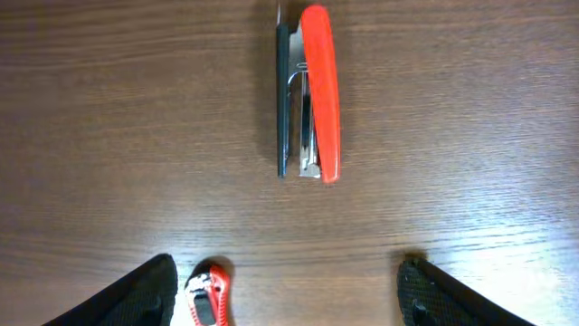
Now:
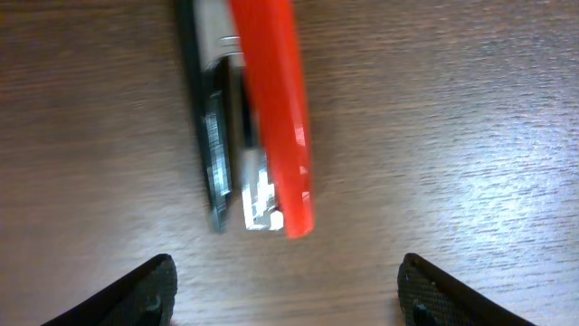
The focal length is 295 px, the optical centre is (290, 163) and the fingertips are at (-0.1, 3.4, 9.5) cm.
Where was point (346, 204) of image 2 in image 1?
[358, 170]
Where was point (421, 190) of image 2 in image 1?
[409, 163]
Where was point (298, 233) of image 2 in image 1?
[329, 178]
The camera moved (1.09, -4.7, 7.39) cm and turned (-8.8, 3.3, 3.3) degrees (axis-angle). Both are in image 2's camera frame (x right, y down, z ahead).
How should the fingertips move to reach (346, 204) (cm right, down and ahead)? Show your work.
Match in image 1: (358, 170)
Lens distortion: small
Without the rotation = (358, 170) rotated by (8.8, -3.3, -3.3) degrees = (340, 121)
Disparity in y = 121 − 204 = -83 px
Pixels from centre = 121 − 163 = -42 px
Depth = (focal length × move down − pixels from centre × move ahead) / disparity = (295 × (-4.7) − (-42) × 7.39) / (-83) = (-1386.5 − (-310.38)) / (-83) = -1076.12 / (-83) = 13.0 cm
Right of the camera = (x − centre x) × depth / focal length = (346 − 290) × 13.0 / 295 = 2.5 cm
Down from the camera = (y − centre y) × depth / focal length = (204 − 163) × 13.0 / 295 = 1.8 cm
Offset = (right, down, depth) − fingertips = (2.5, 1.8, 13.0) − (-0.1, 3.4, 9.5) = (2.6, -1.6, 3.5) cm
If I closed now, would that point be between the fingertips? no
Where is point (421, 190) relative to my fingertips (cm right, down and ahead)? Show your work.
Match in image 1: (409, 163)
Lens distortion: small
Without the rotation = (409, 163) rotated by (8.8, -3.3, -3.3) degrees = (390, 111)
Disparity in y = 111 − 190 = -79 px
Pixels from centre = 111 − 163 = -52 px
Depth = (focal length × move down − pixels from centre × move ahead) / disparity = (295 × (-4.7) − (-52) × 7.39) / (-79) = (-1386.5 − (-384.28)) / (-79) = -1002.22 / (-79) = 12.7 cm
Right of the camera = (x − centre x) × depth / focal length = (421 − 290) × 12.7 / 295 = 5.6 cm
Down from the camera = (y − centre y) × depth / focal length = (190 − 163) × 12.7 / 295 = 1.2 cm
Offset = (right, down, depth) − fingertips = (5.6, 1.2, 12.7) − (-0.1, 3.4, 9.5) = (5.7, -2.2, 3.2) cm
If I closed now, would that point be between the fingertips? no
